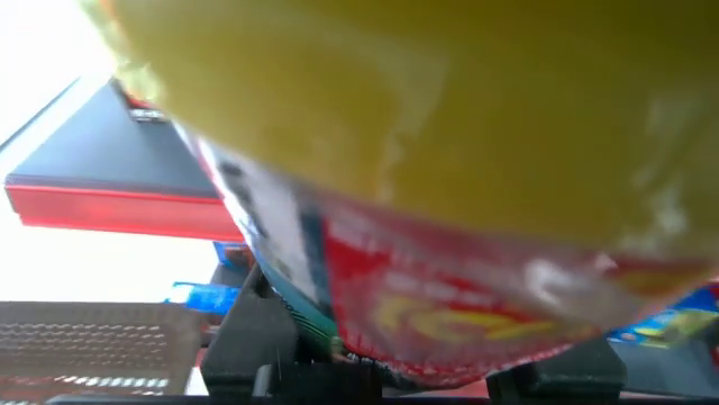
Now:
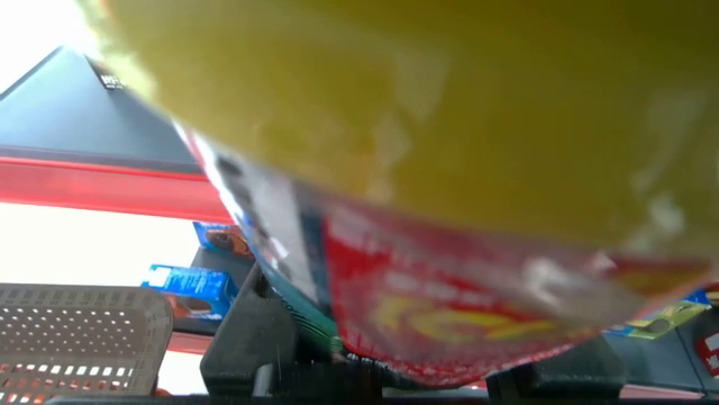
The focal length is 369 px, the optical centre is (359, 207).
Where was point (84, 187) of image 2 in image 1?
[117, 213]
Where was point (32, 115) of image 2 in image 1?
[70, 149]
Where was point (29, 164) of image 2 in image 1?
[70, 194]
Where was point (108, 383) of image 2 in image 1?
[138, 393]
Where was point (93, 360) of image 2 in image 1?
[126, 372]
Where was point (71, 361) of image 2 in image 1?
[105, 374]
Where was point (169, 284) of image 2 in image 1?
[190, 300]
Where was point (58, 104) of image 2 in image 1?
[93, 138]
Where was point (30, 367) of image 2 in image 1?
[67, 379]
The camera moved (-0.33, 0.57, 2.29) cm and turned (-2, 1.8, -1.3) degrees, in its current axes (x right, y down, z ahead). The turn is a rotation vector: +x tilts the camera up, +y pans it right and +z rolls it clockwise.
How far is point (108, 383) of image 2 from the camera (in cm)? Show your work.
Match in image 1: (138, 393)
Lens distortion: small
Corrected for the turn = (138, 393) rotated by (2, -1.8, 1.3) degrees = (122, 375)
Disparity in x = 122 - 108 = 14 px
Pixels from centre = 122 - 359 = -237 px
Depth = (focal length * move right - pixels from centre * move ahead) / disparity = (369 * (-0.33) - (-237) * 2.29) / 14 = (-121.77 - (-542.73)) / 14 = 420.96 / 14 = 30.1 cm
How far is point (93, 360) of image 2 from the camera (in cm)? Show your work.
Match in image 1: (126, 372)
Lens distortion: small
Corrected for the turn = (126, 372) rotated by (2, -1.8, 1.3) degrees = (109, 355)
Disparity in x = 109 - 93 = 16 px
Pixels from centre = 109 - 359 = -250 px
Depth = (focal length * move right - pixels from centre * move ahead) / disparity = (369 * (-0.33) - (-250) * 2.29) / 16 = (-121.77 - (-572.5)) / 16 = 450.73 / 16 = 28.2 cm
